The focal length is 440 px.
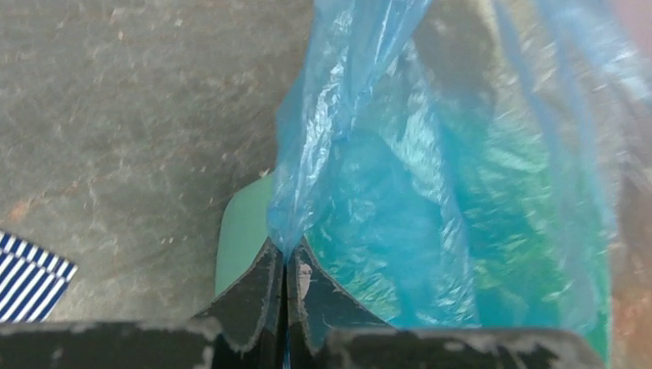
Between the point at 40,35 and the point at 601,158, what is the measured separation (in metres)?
0.462

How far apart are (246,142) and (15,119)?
0.702 feet

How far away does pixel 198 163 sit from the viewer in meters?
0.441

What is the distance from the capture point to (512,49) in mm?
273

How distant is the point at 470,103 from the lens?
0.264 m

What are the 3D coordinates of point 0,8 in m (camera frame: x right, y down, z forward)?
(-0.295, -0.160, 0.376)

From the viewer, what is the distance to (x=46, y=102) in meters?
0.386

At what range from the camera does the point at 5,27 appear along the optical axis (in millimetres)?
376

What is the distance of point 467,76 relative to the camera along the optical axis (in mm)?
264

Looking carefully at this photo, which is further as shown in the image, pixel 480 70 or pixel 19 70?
pixel 19 70

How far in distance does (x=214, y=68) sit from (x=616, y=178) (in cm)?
36.2

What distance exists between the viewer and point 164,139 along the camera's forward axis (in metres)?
0.429

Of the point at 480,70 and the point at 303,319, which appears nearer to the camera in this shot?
the point at 303,319

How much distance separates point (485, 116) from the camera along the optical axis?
0.265 m

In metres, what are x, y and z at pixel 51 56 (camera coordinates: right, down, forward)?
(-0.256, -0.119, 0.391)

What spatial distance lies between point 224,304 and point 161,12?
431 mm

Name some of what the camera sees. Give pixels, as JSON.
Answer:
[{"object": "bag", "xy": [424, 143]}]

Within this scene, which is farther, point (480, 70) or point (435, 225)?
point (480, 70)
